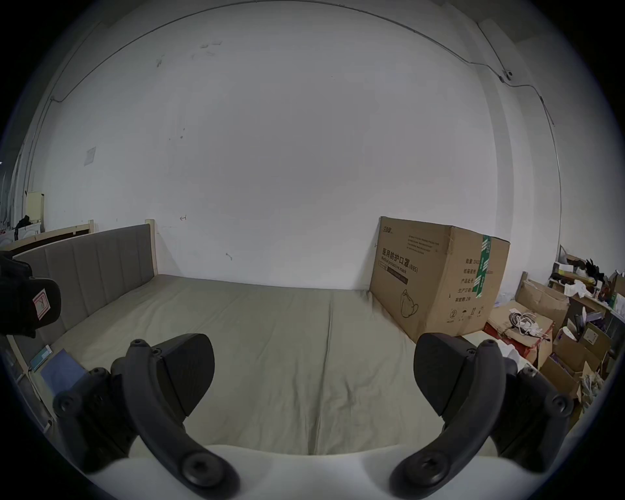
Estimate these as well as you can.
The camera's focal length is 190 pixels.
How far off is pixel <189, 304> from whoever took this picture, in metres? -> Approximately 0.742 m.
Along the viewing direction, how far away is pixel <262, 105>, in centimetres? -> Approximately 88.6 cm.
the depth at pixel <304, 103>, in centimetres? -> Approximately 90.8 cm.
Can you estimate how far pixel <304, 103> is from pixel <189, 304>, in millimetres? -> Approximately 1304 mm.
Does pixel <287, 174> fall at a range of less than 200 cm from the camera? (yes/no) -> Yes.
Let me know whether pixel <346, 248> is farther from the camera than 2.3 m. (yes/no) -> No.
